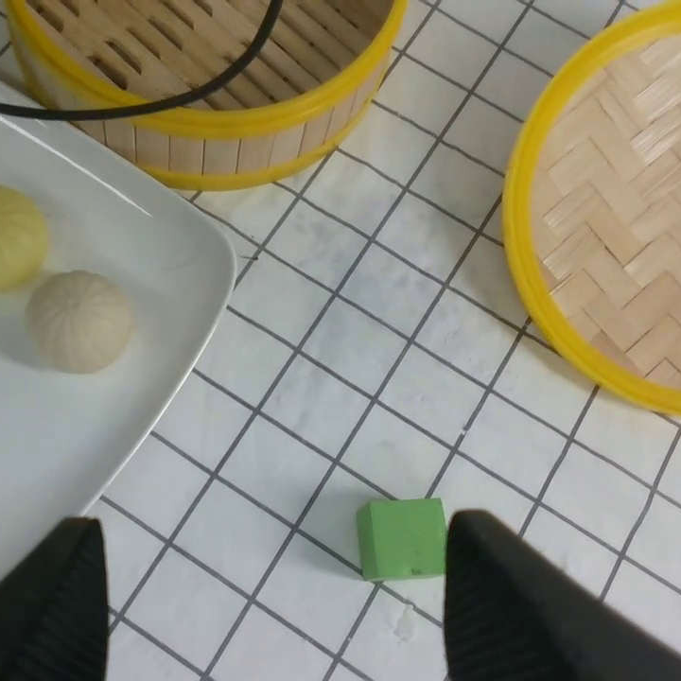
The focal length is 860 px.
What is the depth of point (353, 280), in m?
0.474
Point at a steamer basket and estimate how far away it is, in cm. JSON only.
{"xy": [110, 53], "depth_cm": 47.7}
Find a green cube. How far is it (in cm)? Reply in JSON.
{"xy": [399, 526], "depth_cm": 39.1}
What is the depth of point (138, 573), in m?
0.411
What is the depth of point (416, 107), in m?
0.517
